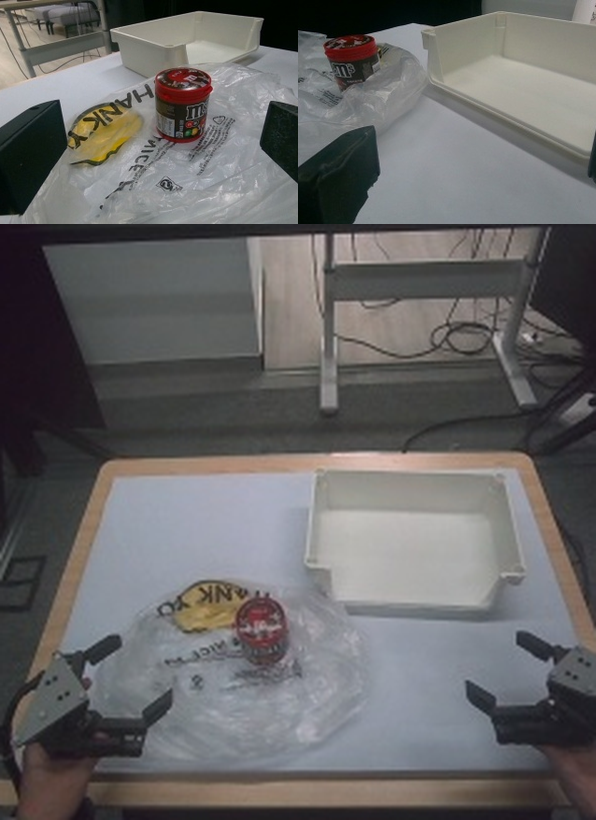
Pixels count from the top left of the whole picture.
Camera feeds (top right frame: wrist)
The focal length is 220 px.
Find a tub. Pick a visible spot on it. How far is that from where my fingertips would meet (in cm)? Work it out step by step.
Where the fingertips would meet: pixel (481, 133), depth ≈ 11.2 cm
Tub: pixel (351, 60), depth ≈ 27.9 cm
Ahead = object depth - fingertip depth = 27.9 - 11.2 = 16.7 cm
Right of the fingertips ≈ -15.2 cm
Down from the fingertips ≈ -8.3 cm
Distance = √(ahead² + right² + down²) = √(16.7² + (-15.2)² + (-8.3)²) = 24.1 cm
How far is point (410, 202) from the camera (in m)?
0.183
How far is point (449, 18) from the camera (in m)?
1.587
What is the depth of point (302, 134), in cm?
21.4
